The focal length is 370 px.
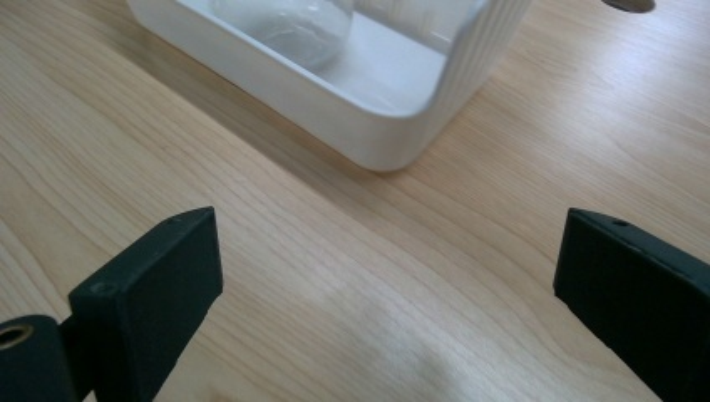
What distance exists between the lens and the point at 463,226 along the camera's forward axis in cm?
17.7

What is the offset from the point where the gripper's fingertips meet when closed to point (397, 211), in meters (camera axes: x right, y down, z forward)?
(0.012, -0.001, 0.067)

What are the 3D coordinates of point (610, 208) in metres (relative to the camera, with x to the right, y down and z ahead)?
(0.134, 0.004, 0.189)

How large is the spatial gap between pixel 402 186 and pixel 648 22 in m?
0.269

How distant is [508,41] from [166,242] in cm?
23.2

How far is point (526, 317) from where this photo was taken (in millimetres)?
155

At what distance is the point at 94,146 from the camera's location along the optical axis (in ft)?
0.624

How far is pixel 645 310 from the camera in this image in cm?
6.9

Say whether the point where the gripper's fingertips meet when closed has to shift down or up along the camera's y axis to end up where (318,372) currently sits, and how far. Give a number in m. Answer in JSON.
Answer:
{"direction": "down", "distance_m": 0.059}

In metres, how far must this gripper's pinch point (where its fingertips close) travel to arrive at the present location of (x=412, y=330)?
0.061

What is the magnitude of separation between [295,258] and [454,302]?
7.2 cm

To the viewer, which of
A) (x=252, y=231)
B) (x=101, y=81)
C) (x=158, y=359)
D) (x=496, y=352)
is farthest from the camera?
(x=101, y=81)

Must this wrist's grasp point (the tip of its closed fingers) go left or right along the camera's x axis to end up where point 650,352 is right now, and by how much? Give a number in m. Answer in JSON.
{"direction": "right", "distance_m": 0.048}

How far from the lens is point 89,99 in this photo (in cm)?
20.8

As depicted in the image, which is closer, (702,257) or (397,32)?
(702,257)

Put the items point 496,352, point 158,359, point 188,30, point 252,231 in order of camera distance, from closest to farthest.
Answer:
1. point 158,359
2. point 496,352
3. point 252,231
4. point 188,30

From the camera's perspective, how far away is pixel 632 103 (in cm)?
23.6

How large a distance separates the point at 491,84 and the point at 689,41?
0.177m

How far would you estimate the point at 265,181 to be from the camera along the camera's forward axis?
7.26 inches

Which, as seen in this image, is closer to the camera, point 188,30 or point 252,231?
point 252,231

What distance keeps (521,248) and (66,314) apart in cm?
19.7

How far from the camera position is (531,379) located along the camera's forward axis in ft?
0.463

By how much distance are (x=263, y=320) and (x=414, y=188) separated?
0.096 meters

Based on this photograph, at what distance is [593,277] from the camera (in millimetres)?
80

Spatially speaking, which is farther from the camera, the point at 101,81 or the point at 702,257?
the point at 101,81

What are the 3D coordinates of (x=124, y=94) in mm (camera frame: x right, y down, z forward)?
(-135, -62, 212)

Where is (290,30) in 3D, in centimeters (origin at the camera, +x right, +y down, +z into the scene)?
(-4.1, -11.0, 23.5)
